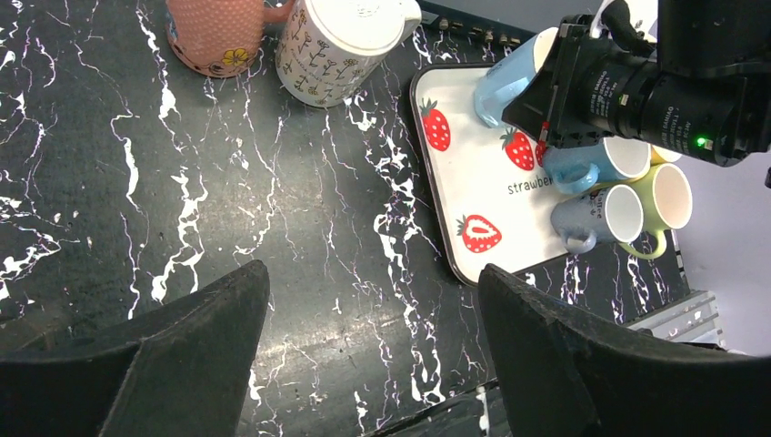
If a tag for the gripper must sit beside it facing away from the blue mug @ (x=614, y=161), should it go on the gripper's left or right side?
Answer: left
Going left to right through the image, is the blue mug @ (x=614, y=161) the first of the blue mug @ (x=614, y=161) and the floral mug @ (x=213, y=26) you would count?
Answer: no
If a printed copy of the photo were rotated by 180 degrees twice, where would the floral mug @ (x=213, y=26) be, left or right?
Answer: left
